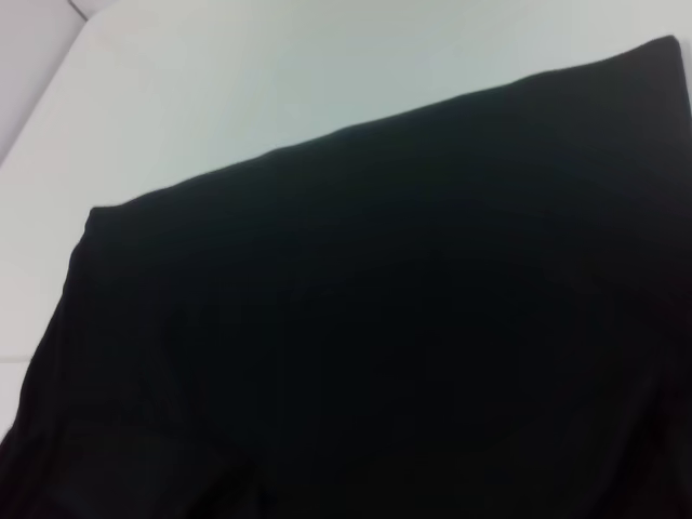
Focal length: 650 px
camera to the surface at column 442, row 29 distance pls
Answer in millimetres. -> It's 550 millimetres away.
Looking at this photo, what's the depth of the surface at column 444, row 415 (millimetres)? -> Close to 355 millimetres.
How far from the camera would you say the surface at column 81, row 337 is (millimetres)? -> 552 millimetres from the camera.
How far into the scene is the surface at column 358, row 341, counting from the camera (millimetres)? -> Somewhere near 410 millimetres.
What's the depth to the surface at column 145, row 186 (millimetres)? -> Depth: 642 millimetres.
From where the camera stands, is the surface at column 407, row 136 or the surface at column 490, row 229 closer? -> The surface at column 490, row 229 is closer.
